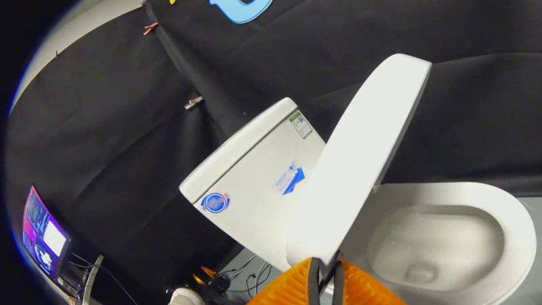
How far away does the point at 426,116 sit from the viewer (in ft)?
1.795

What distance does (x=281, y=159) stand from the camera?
0.484m

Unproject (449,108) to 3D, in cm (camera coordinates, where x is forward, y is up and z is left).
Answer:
(47.2, 16.4, -50.4)

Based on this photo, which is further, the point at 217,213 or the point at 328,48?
the point at 328,48

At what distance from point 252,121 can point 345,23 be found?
1.444 ft

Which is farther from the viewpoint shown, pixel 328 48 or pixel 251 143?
pixel 328 48

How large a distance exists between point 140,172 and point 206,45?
32.56 inches

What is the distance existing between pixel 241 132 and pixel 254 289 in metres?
0.901

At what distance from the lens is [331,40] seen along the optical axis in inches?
23.50

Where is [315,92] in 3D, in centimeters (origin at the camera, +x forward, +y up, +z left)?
(79.9, 26.6, -16.0)

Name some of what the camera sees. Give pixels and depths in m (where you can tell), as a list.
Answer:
- tank [256,182]: 0.443 m
- seat [512,216]
- toilet lid [361,149]

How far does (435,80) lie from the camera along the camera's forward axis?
45.4 cm

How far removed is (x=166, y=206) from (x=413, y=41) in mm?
1324

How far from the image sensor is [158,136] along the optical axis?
1.133 metres

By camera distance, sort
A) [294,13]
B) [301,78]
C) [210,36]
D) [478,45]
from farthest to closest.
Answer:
[210,36], [301,78], [294,13], [478,45]

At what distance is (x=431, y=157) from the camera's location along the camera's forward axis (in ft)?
2.041

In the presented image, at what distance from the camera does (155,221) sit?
1.027 m

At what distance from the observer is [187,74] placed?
1.274 metres
